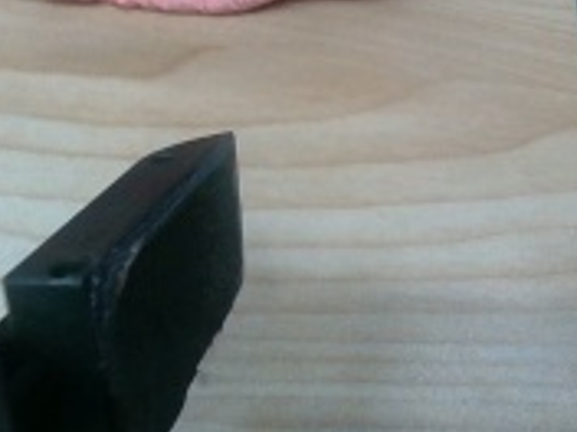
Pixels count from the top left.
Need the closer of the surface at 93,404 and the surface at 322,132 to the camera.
the surface at 93,404
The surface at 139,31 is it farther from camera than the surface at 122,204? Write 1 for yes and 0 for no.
1
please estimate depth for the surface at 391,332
about 12.8 centimeters
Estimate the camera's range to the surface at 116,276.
about 7.0 centimeters
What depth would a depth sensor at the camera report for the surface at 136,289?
about 7.3 centimeters
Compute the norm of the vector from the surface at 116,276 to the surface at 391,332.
about 6.8 centimeters
